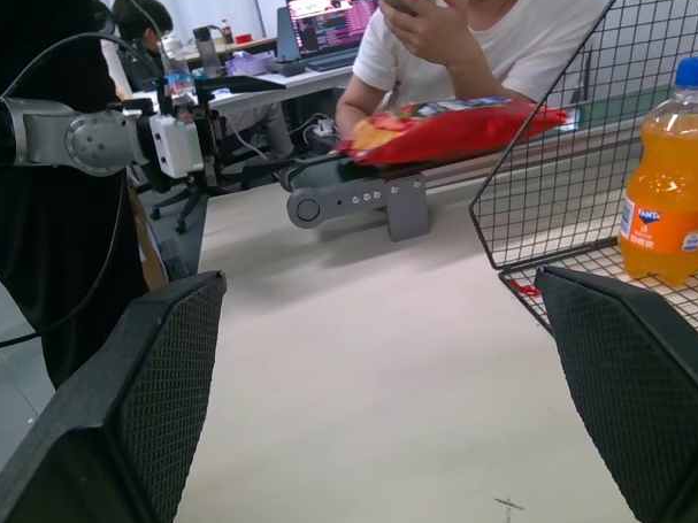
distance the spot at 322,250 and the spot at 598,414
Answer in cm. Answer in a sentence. From the spot at 322,250 to the spot at 598,414 it is 42.0 cm.
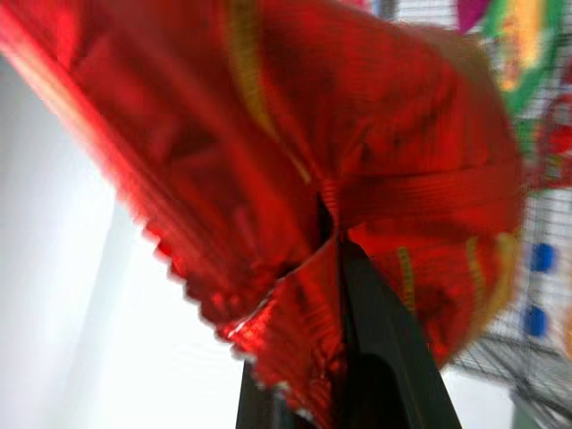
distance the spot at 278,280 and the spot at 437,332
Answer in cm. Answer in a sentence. From the spot at 278,280 to the spot at 437,332 it is 6.3 cm.
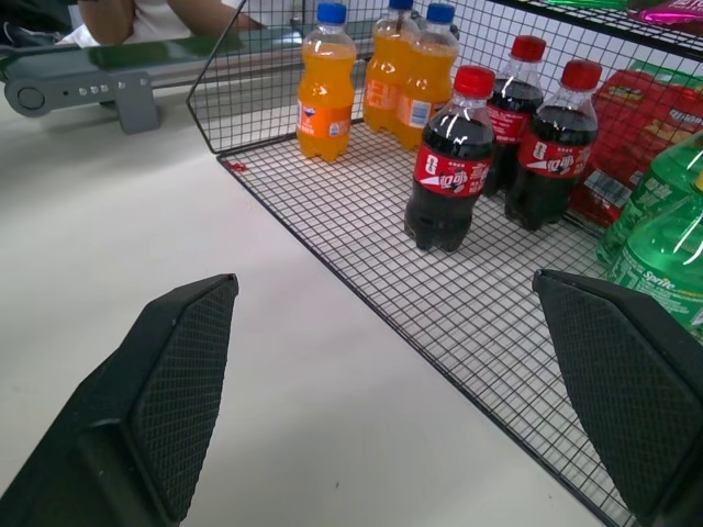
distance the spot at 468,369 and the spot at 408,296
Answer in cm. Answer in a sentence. From the spot at 468,369 to the spot at 408,296 it is 7.8 cm.
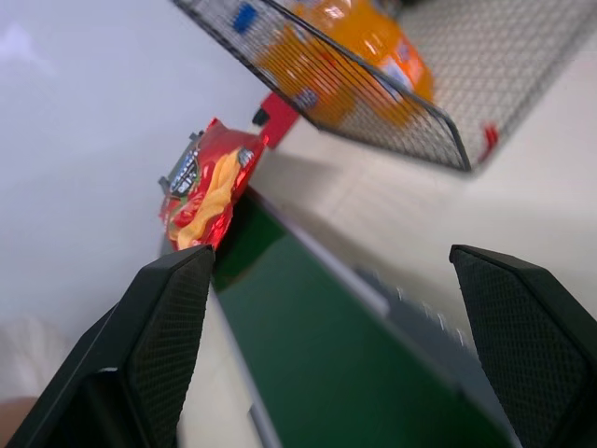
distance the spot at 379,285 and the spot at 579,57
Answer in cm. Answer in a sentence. From the spot at 379,285 to the spot at 579,57 it is 20.6 cm.
